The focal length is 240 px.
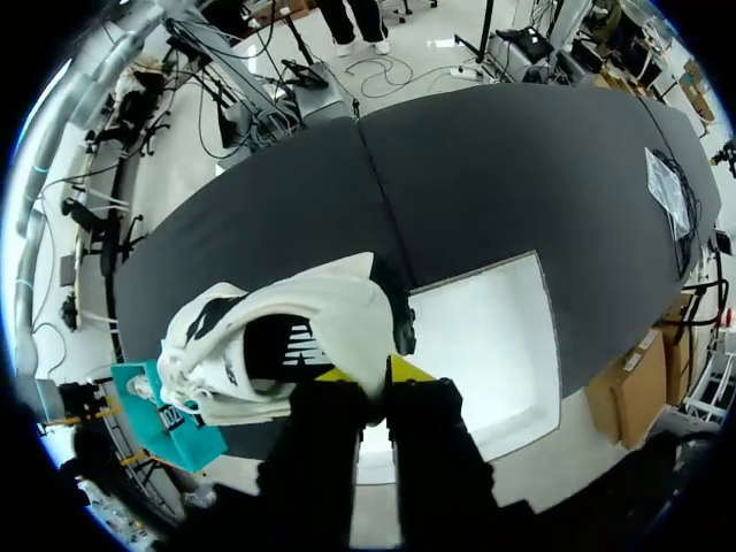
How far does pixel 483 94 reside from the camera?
40.1 centimetres

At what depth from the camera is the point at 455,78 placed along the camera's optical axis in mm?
1183

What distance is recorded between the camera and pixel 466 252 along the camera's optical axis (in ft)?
1.273

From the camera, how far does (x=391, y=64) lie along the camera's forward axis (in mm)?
1264

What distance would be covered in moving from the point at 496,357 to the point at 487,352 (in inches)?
0.81

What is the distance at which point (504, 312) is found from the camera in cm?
36.6

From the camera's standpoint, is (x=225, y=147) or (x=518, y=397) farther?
(x=225, y=147)

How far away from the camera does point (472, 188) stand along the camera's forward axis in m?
0.394

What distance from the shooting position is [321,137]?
45.2cm

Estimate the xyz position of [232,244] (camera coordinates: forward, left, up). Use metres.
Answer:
(0.466, 0.307, 0.058)

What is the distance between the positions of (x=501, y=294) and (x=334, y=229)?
31.7 cm

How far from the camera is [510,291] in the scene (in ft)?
1.209

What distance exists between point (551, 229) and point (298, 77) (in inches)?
52.46

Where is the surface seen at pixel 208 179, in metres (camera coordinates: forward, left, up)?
(1.437, 1.247, 0.689)

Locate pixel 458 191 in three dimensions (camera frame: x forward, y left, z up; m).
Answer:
(0.398, -0.152, 0.141)

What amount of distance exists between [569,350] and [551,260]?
0.600ft

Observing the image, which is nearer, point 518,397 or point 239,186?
point 518,397

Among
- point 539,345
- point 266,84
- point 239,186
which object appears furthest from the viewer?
point 266,84

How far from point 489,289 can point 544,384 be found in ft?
0.660

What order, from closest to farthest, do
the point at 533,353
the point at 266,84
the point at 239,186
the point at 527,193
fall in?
the point at 533,353, the point at 527,193, the point at 239,186, the point at 266,84

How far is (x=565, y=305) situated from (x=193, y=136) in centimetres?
272.6

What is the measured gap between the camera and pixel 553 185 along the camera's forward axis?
0.365 metres
